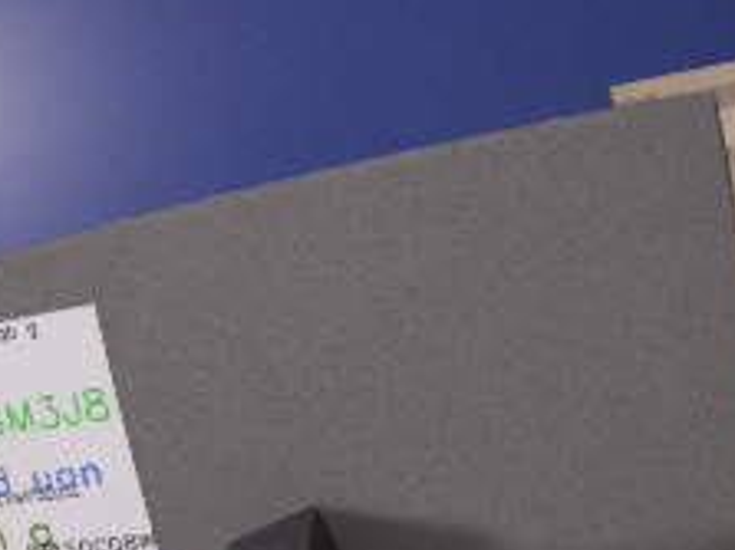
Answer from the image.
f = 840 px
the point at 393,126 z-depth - 1.028m
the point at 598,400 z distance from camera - 0.192m
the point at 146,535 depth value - 0.195m
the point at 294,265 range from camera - 0.186m
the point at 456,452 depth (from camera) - 0.193m
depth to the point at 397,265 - 0.186m
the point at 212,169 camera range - 1.033m
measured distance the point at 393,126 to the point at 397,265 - 0.862m
